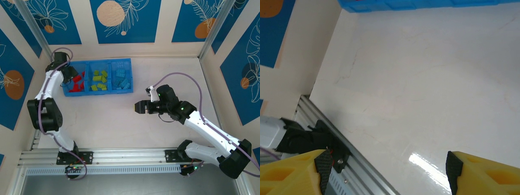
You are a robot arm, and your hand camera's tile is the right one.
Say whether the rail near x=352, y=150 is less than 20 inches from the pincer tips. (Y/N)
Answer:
Y
